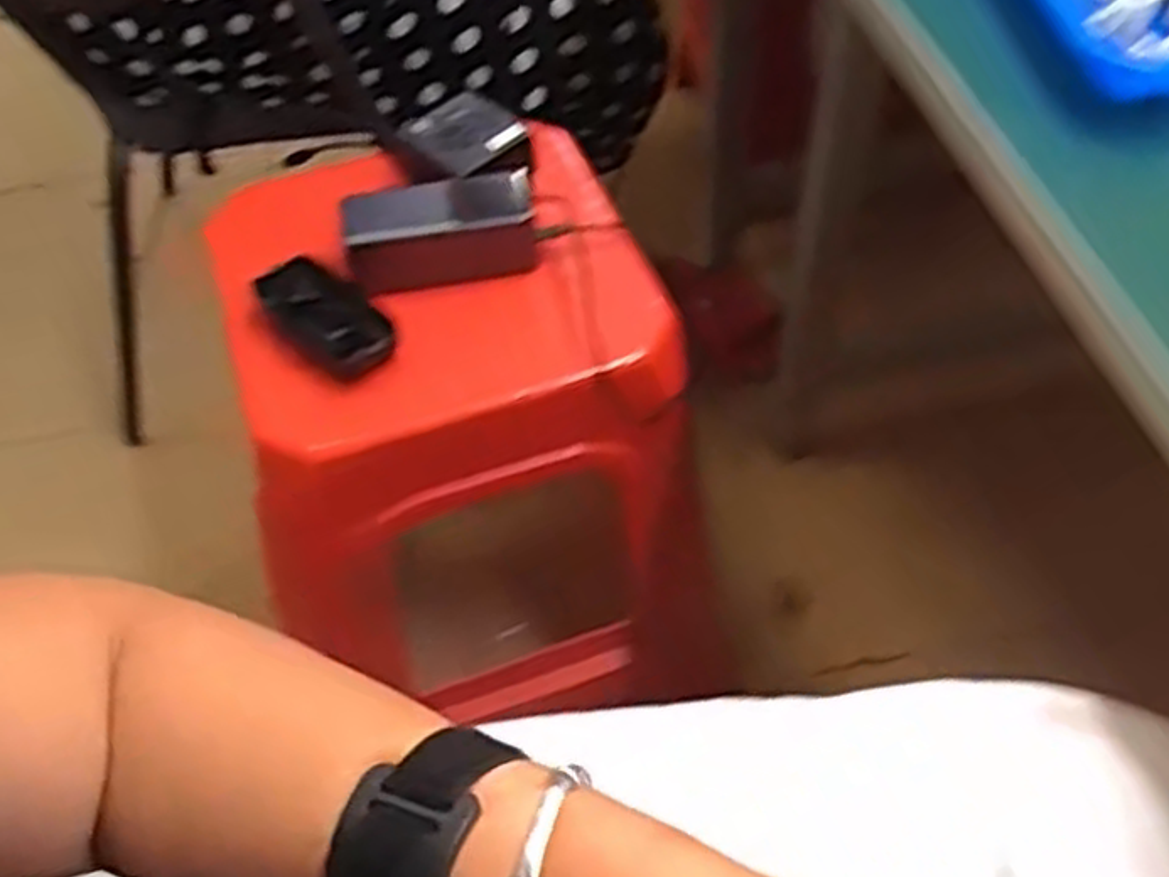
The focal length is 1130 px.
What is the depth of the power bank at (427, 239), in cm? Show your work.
Opposite edges: (342, 247), (535, 220)
Actual size ~ 13.6 cm
Size in the image = sqrt((535 - 342)**2 + (247 - 220)**2) = 195 px
Depth = focal length * actual size / size in the image = 1130 * 13.6 / 195 = 78.8 cm
